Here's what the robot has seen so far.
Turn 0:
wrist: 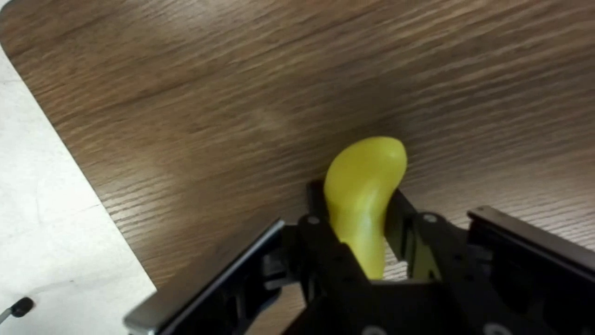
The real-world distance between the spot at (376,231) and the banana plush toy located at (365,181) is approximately 2.4 cm.
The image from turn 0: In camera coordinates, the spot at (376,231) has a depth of 15.3 cm.
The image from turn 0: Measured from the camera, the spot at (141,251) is 21.1 cm away.
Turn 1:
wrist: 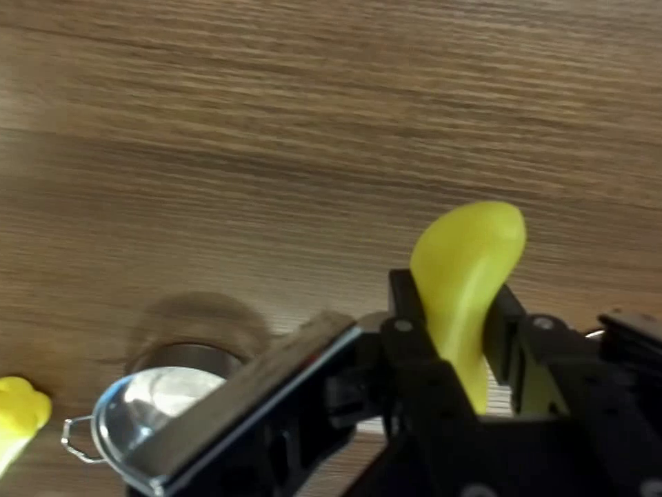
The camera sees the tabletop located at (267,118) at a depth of 25.3 cm.
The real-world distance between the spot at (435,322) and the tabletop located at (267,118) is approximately 15.0 cm.
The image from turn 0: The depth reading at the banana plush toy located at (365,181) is 14.7 cm.
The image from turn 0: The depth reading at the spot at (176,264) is 21.5 cm.
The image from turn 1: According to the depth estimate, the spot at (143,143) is 26.2 cm from the camera.
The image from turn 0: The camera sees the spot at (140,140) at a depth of 18.1 cm.
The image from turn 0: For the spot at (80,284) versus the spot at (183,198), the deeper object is the spot at (80,284).
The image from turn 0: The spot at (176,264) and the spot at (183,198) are 4.9 cm apart.
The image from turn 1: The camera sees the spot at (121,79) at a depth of 25.0 cm.
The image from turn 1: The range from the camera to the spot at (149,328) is 30.4 cm.
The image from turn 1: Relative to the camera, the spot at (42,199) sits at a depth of 27.7 cm.
